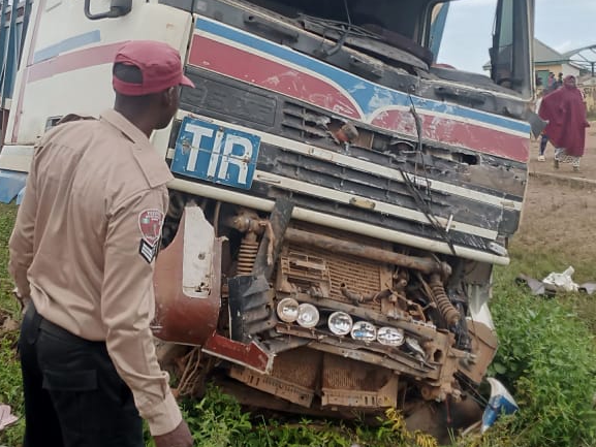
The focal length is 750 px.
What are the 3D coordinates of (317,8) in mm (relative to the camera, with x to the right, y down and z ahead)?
(127, -1379, 4746)

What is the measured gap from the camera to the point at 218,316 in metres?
3.08

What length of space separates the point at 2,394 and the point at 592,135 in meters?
18.0

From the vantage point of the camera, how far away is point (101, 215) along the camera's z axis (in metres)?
1.95

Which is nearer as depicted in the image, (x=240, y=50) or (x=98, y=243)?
(x=98, y=243)

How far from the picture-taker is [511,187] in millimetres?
3983

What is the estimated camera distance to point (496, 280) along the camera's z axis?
257 inches

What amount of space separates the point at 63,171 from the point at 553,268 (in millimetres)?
5739

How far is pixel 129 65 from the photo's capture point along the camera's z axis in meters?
2.08

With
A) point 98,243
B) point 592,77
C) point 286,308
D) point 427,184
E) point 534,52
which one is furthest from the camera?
point 592,77

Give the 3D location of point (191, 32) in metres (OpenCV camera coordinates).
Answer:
(-0.45, -0.81, 3.11)

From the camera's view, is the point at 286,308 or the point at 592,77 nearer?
the point at 286,308

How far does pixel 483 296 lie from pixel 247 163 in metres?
1.65

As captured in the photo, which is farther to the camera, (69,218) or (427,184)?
(427,184)

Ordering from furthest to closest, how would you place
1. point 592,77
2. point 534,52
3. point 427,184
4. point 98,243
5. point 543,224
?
point 592,77 → point 543,224 → point 534,52 → point 427,184 → point 98,243

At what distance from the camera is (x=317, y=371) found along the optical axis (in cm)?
345

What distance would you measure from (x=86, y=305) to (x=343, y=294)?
64.6 inches

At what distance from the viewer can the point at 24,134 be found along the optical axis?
498cm

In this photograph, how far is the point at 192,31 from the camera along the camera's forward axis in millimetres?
3117

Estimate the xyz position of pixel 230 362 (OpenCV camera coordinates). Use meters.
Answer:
(-0.29, 0.59, 3.24)

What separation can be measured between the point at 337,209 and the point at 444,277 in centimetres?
77

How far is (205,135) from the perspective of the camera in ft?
10.4

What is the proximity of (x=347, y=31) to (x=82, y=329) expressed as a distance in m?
2.30
